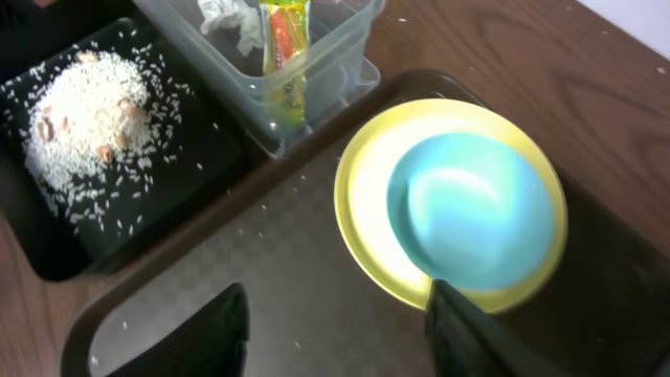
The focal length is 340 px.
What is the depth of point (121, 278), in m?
0.269
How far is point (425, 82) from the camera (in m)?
0.343
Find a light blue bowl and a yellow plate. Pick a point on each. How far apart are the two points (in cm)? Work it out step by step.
Light blue bowl: pixel (468, 203), depth ≈ 28.9 cm
Yellow plate: pixel (420, 119), depth ≈ 31.3 cm
Offset across the image ≈ 8.4 cm
Depth offset = 31.3 - 28.9 = 2.4 cm
Distance = √(offset across the image² + depth offset²) = √(8.4² + 2.4²) = 8.7 cm
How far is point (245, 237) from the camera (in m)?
0.289
